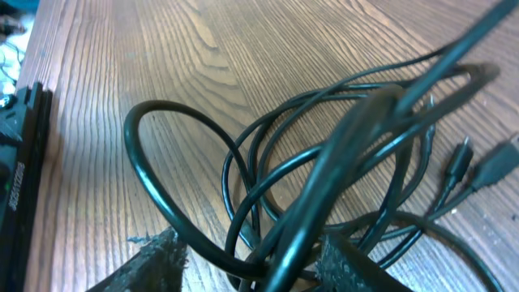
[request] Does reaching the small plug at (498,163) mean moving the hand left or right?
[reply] right
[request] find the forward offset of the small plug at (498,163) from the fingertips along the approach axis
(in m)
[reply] 0.064 metres
